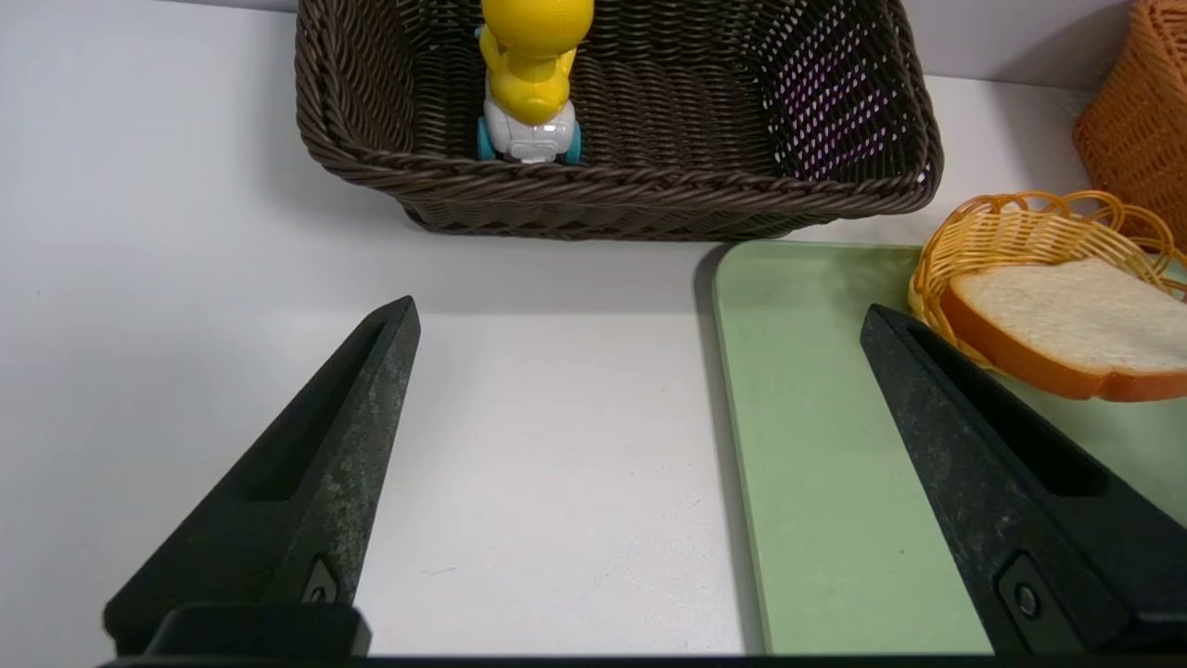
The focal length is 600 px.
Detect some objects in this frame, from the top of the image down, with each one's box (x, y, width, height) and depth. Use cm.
- dark brown wicker basket: [296, 0, 646, 240], 39.6 cm
- yellow toy figure: [476, 0, 118, 164], 27.7 cm
- orange wicker basket: [1075, 0, 112, 250], 41.2 cm
- small yellow wicker basket: [909, 191, 278, 177], 36.8 cm
- green tray: [714, 242, 473, 412], 30.8 cm
- bread slice: [941, 259, 246, 143], 30.1 cm

